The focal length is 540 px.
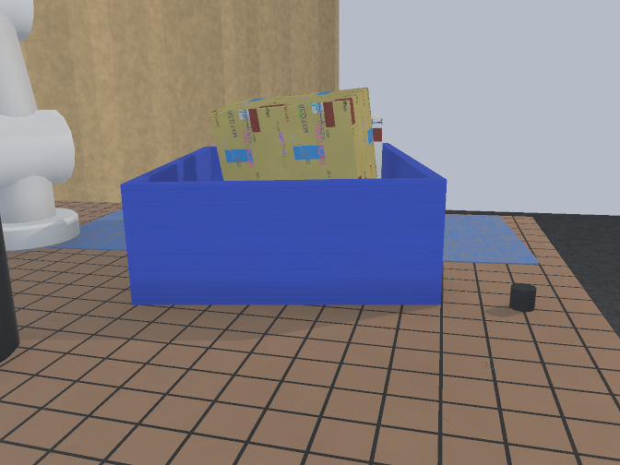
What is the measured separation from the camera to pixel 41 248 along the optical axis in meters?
0.72

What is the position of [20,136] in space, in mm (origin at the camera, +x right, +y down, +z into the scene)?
(-386, -129, 696)

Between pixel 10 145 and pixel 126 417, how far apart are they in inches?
19.74

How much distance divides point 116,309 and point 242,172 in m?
0.20

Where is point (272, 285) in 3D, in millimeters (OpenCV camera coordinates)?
(-36, 51, 516)

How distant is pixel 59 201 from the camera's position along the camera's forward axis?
108.3 centimetres

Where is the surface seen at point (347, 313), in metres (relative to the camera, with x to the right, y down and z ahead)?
(0.035, 0.075, 0.503)

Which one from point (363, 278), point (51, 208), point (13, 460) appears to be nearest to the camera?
point (13, 460)

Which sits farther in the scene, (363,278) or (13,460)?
(363,278)

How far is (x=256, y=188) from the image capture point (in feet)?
1.62

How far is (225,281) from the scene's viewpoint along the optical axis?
0.52 m

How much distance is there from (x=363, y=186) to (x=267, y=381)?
200mm

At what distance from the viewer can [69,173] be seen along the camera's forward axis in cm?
77.0

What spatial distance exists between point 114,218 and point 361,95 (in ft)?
1.77

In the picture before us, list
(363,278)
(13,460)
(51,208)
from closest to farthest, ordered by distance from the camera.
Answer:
(13,460) < (363,278) < (51,208)

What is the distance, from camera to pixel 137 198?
49.6cm

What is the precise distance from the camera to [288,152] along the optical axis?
0.57 metres

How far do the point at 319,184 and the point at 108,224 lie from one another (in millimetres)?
506

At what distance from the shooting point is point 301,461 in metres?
0.30

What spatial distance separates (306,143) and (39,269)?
363 millimetres

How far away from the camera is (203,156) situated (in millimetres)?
809

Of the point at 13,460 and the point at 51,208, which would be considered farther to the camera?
the point at 51,208
